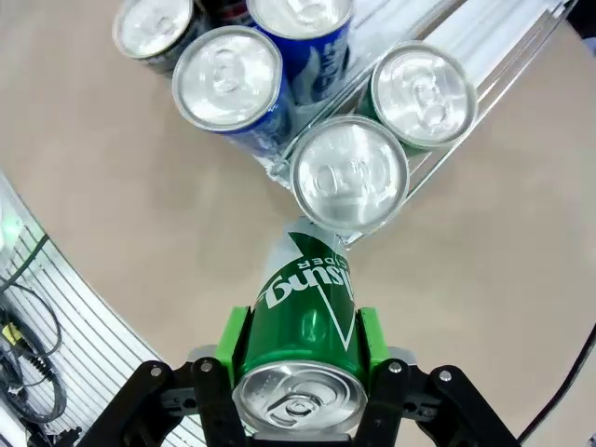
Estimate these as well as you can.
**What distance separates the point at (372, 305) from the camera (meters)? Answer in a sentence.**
Along the camera's viewing axis, the point at (372, 305) is 0.299 m out.

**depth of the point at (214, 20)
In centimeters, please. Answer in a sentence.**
The depth of the point at (214, 20) is 18.6 cm.

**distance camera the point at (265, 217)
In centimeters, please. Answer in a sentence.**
Seen from the camera, the point at (265, 217) lies at a depth of 29.3 cm.

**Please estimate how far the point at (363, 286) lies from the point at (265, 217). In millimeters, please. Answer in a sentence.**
A string stretched from the point at (363, 286) to the point at (265, 217) would measure 108 mm.

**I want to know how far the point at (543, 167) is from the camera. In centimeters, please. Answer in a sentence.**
Looking through the camera, the point at (543, 167) is about 26.9 cm away.

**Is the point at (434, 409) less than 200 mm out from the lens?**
yes

